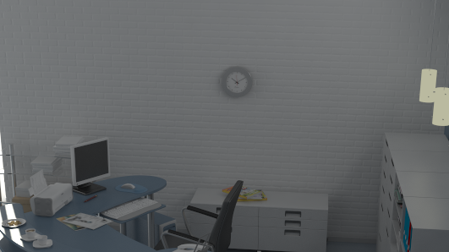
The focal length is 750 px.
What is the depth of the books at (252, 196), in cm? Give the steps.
Opposite edges: (237, 199), (266, 197)
Physical size: about 26.3 cm
Size in the image = sqrt((266 - 237)^2 + (199 - 197)^2) = 29 px
Depth = focal length * physical size / size in the image = 750 * 26.3 / 29 = 680.2 cm
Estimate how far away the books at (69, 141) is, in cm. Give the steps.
Opposite edges: (56, 140), (83, 140)
Physical size: about 24.5 cm
Size in the image = 83 - 56 = 27 px
Depth = focal length * physical size / size in the image = 750 * 24.5 / 27 = 680.6 cm
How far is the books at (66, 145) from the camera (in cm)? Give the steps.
Opposite edges: (53, 150), (83, 140)
Physical size: about 29.0 cm
Size in the image = sqrt((83 - 53)^2 + (150 - 140)^2) = 32 px
Depth = focal length * physical size / size in the image = 750 * 29.0 / 32 = 679.7 cm
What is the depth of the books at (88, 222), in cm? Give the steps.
Opposite edges: (59, 219), (110, 221)
Physical size: about 37.0 cm
Size in the image = sqrt((110 - 59)^2 + (221 - 219)^2) = 51 px
Depth = focal length * physical size / size in the image = 750 * 37.0 / 51 = 544.1 cm
